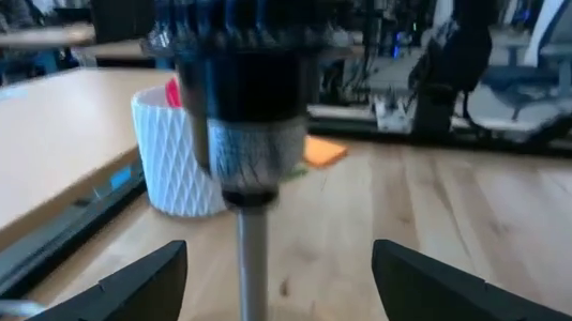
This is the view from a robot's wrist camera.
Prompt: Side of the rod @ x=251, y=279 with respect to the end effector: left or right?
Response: Going by the photo, left.

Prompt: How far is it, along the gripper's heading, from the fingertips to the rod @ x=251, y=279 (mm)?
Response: Around 13 millimeters forward.

